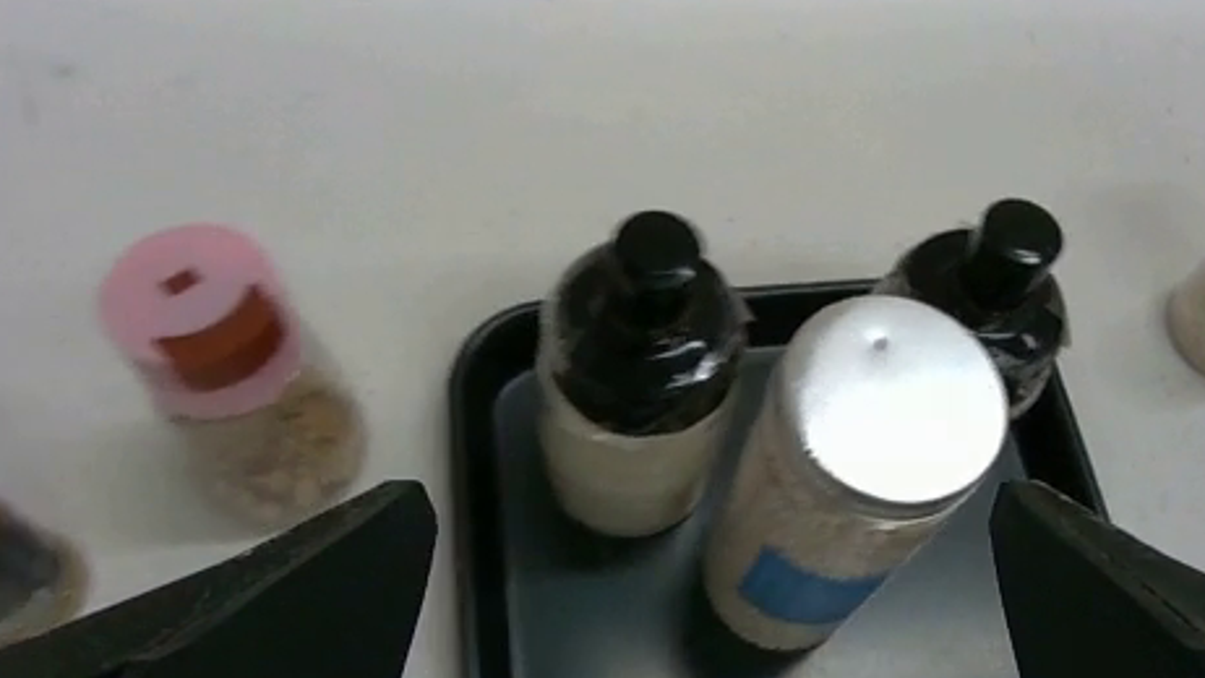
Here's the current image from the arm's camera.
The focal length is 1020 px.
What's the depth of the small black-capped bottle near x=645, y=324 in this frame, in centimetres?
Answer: 27.9
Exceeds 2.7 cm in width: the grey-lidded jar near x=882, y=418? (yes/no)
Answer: Yes
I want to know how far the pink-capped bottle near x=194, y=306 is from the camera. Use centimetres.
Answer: 27.6
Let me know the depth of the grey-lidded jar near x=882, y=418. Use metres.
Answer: 0.245
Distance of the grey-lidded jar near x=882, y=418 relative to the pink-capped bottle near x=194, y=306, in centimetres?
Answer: 18.8
